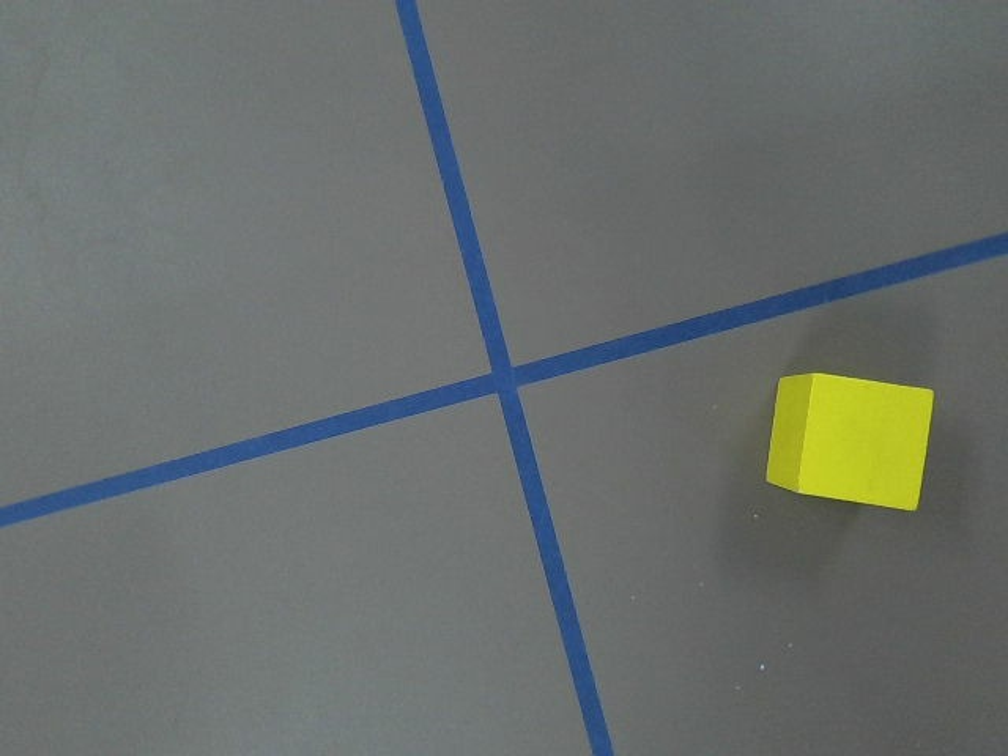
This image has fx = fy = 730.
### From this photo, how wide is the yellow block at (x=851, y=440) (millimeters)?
About 65mm

